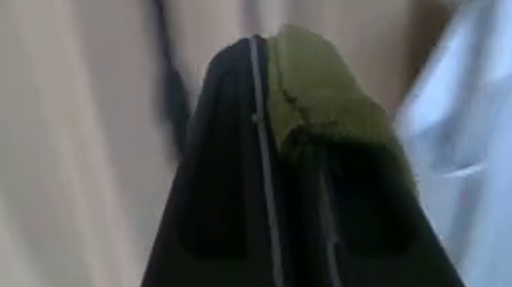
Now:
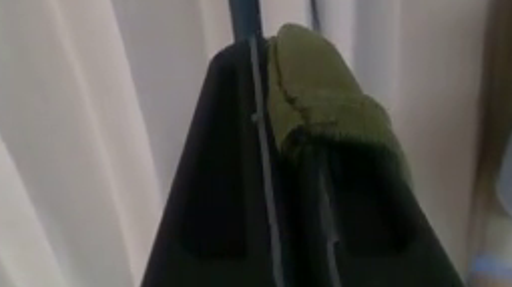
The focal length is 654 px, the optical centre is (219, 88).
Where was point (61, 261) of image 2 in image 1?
[23, 257]
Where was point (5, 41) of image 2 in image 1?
out of view
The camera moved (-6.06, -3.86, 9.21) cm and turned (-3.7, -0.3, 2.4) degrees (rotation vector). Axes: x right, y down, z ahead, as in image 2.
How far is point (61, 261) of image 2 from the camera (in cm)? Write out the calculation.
Match in image 1: (23, 257)
Lens distortion: small
Without the rotation = (23, 257) rotated by (3.7, 0.3, -2.4) degrees = (36, 220)
Shift in y = 220 - 261 = -41 px
Pixels from centre = 220 - 88 = 132 px
Depth = (focal length * move down - pixels from centre * move ahead) / shift = (654 * (-3.86) - 132 * 9.21) / (-41) = (-2524.44 - 1215.72) / (-41) = -3740.16 / (-41) = 91.2 cm
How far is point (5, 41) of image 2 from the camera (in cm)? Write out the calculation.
Match in image 1: out of view, so can't triangulate
Depth by eye: about 68.1 cm
